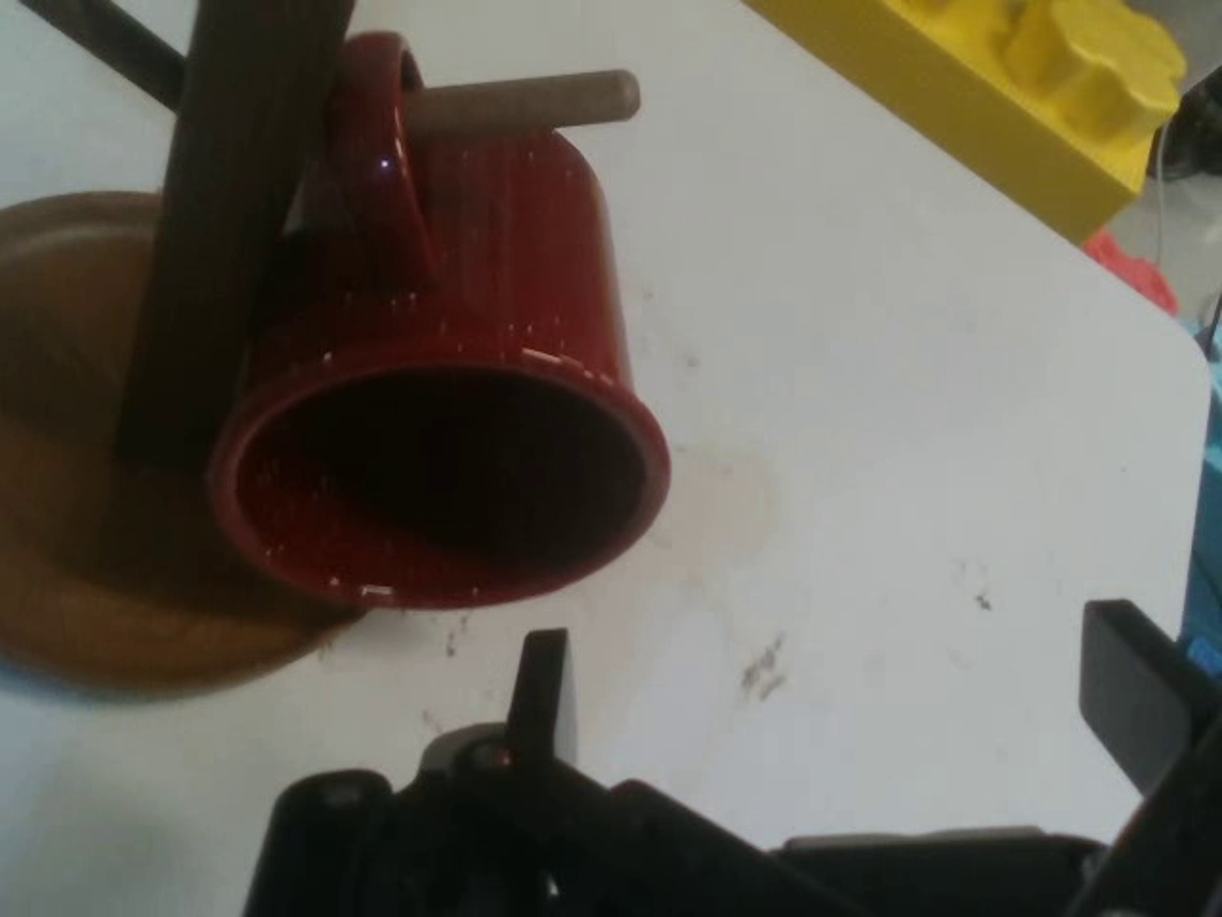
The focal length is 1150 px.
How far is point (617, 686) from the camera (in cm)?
34.7
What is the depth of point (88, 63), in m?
0.378
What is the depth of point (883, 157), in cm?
53.7
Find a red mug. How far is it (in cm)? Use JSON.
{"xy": [440, 440], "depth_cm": 32.1}
